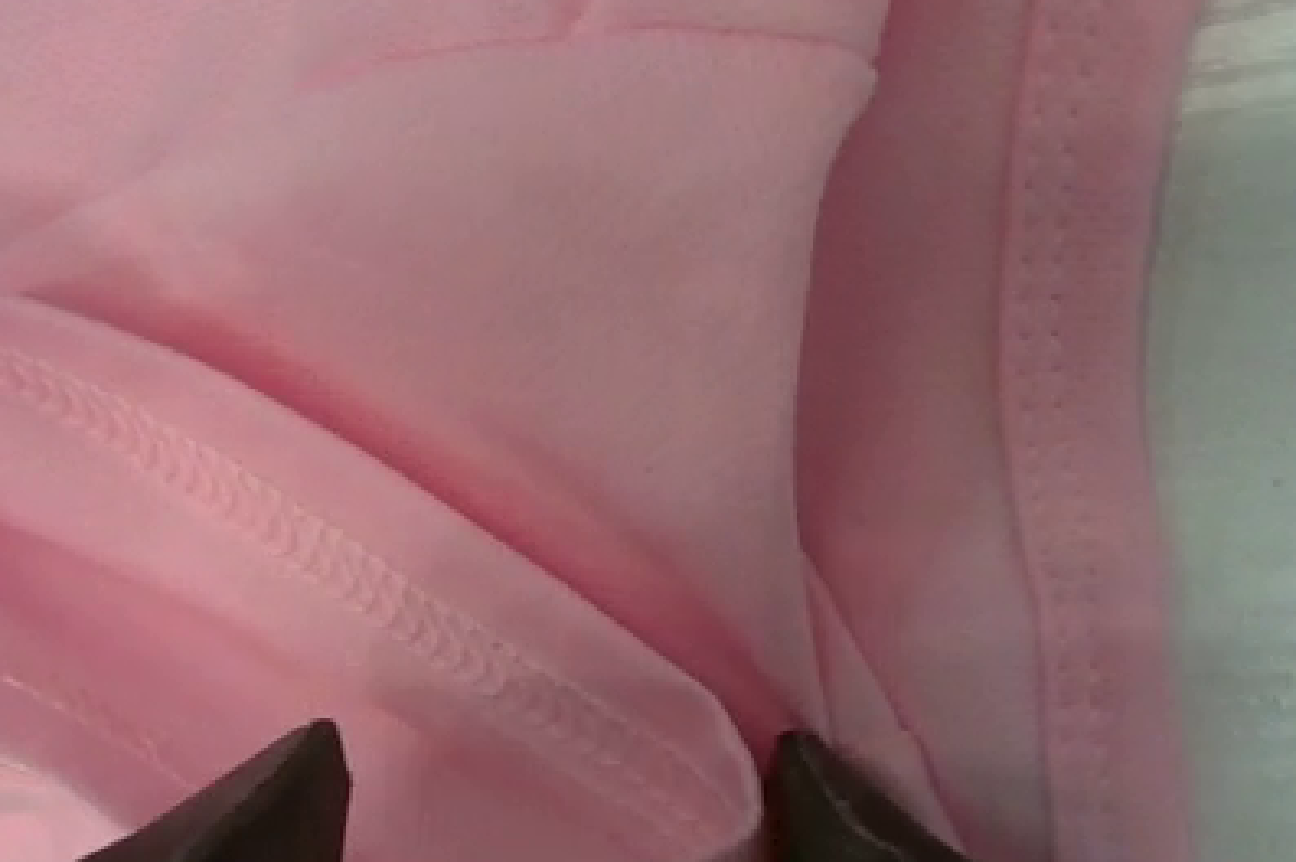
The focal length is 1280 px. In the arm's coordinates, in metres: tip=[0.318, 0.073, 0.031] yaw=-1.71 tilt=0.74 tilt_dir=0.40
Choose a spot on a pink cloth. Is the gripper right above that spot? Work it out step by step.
Pink cloth: pixel (510, 295)
Where the gripper would land: (554, 765)
Gap right in the picture ≈ -0.004 m
Gap up in the picture ≈ 0.053 m
Picture right, in the arm's axes = (cos(yaw), sin(yaw)) = (cos(-1.71), sin(-1.71)) = (-0.139, -0.990)
Picture up, in the arm's axes = (-sin(yaw), cos(yaw)) = (0.990, -0.139)
Move = gap right * picture right + gap up * picture up = -0.004 * (-0.139, -0.990) + 0.053 * (0.990, -0.139) = (0.053, -0.003) m
Target = tip + move = (0.318, 0.073) + (0.053, -0.003) = (0.371, 0.070) m
Distance to move = sqrt(0.053^2 + (-0.003)^2) = 0.053 m
Lined up (within 0.02 m)? 0.053 >= 0.02, so no
